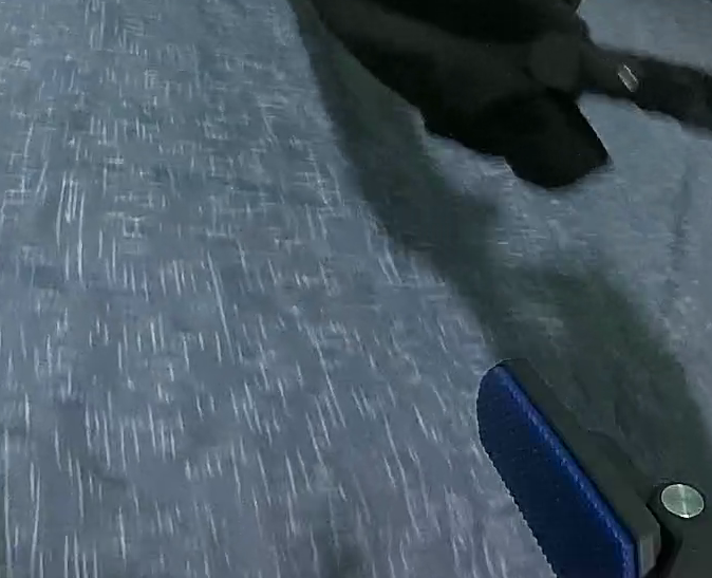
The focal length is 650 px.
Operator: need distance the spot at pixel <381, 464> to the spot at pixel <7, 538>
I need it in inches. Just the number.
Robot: 5.3
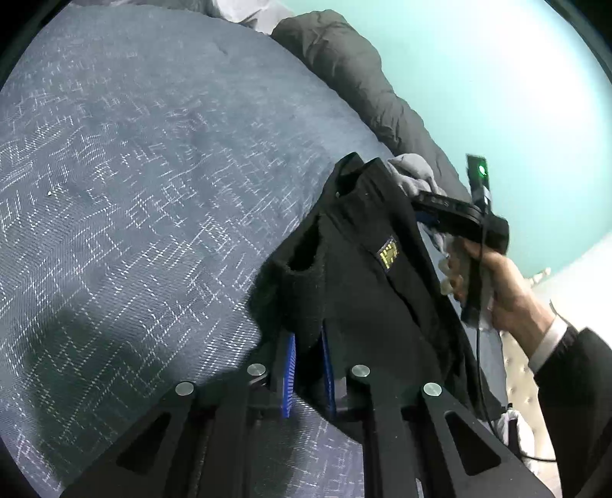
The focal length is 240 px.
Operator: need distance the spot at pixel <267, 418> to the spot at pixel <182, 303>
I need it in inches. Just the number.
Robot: 2.5
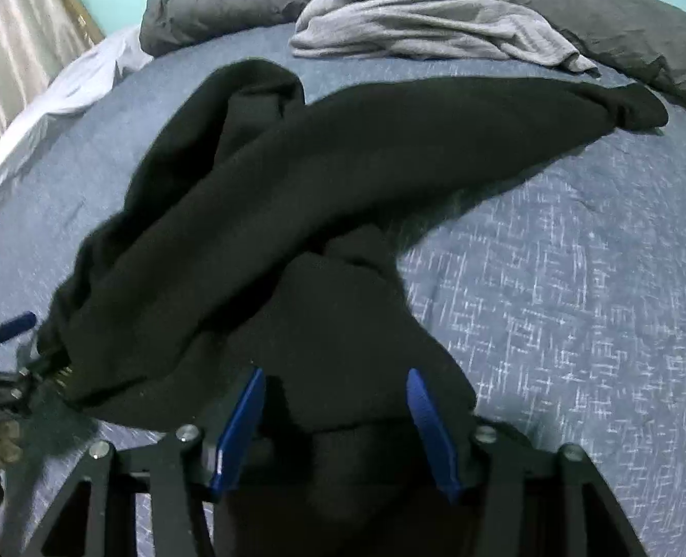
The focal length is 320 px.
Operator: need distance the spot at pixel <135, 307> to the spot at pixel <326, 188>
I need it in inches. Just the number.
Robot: 5.1
